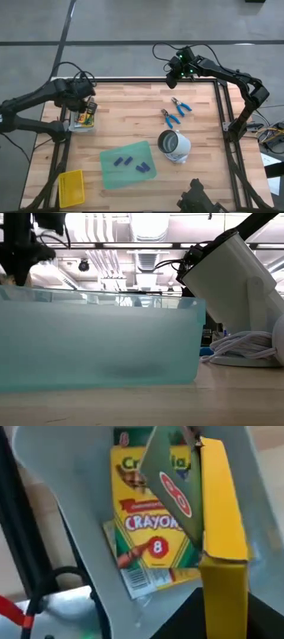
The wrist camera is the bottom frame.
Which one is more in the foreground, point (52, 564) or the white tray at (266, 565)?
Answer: The white tray at (266, 565)
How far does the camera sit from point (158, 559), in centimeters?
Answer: 24.8 centimeters
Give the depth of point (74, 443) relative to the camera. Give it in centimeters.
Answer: 23.4 centimeters
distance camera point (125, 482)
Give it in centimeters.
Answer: 24.5 centimeters
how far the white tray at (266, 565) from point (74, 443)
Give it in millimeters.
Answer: 184 millimeters
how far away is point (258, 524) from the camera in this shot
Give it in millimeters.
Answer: 249 millimeters
